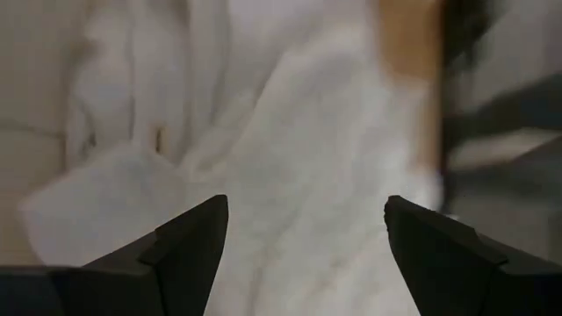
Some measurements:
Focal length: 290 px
What's the camera's distance to the point at (241, 211)? Reply in plain English.
It's about 0.281 m away.
What's the camera's distance to the point at (202, 88)? Reply in plain English.
It's about 0.278 m away.
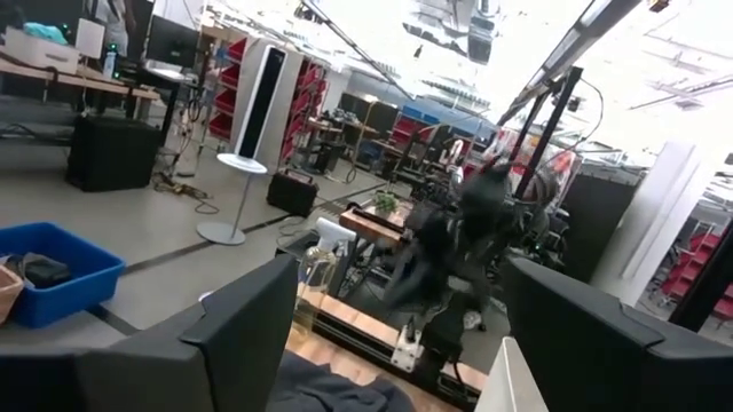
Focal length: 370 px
What's the camera's distance to the point at (466, 374)? Reply in plain English.
It's about 0.852 m away.
What's the camera's distance to the point at (164, 327)? Reply in plain English.
It's about 0.064 m away.
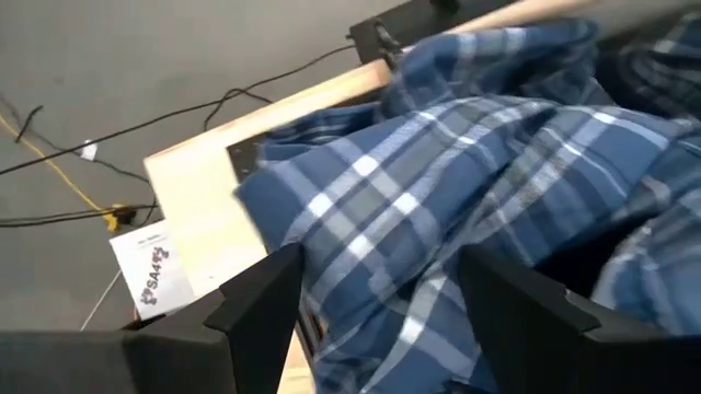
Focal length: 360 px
What's the camera's distance to the point at (272, 319)? Reply in plain English.
It's about 0.078 m away.
What's the camera's distance to the point at (230, 286)? Reply in plain English.
It's about 0.076 m away.
